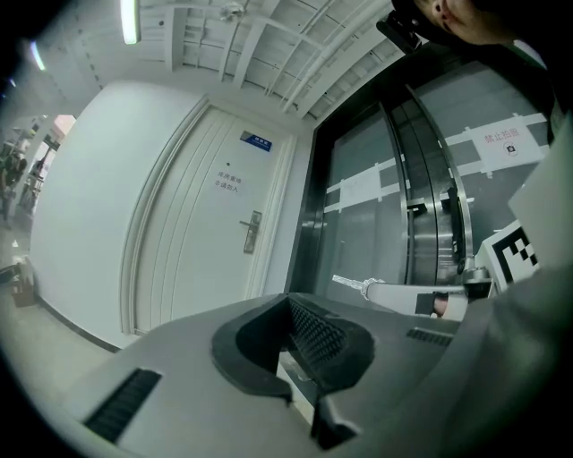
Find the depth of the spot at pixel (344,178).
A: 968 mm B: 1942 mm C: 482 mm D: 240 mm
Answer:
A
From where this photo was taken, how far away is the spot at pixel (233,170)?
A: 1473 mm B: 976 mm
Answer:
B
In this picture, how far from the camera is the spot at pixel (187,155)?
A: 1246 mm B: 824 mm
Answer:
B
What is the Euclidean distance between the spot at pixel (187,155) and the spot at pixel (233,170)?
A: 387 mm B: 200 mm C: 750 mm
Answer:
A
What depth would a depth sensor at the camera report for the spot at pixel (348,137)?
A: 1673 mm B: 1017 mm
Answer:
B
